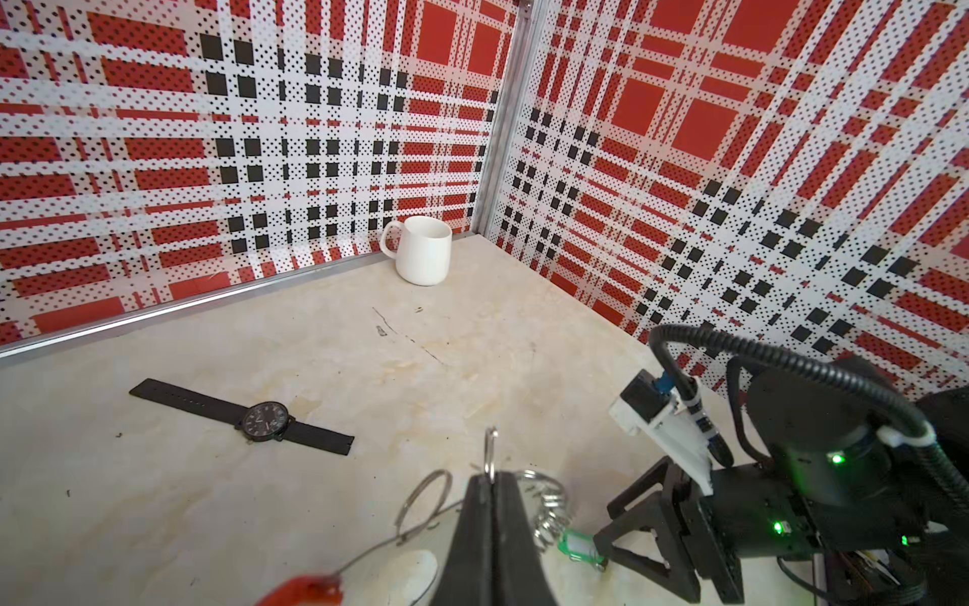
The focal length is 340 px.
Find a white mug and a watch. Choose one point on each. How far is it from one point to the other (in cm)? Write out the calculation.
White mug: at (422, 255), depth ≈ 56.4 cm
Watch: at (264, 421), depth ≈ 34.1 cm
Gap in the image plane ≈ 21.6 cm
Depth gap = 56.4 − 34.1 = 22.3 cm
Distance = √(gap in the image plane² + depth gap²) = √(21.6² + 22.3²) = 31.0 cm
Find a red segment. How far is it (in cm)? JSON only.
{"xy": [708, 118], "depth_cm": 53.5}
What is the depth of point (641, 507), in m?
0.294
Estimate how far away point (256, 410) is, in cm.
34.8
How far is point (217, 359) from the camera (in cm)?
38.9
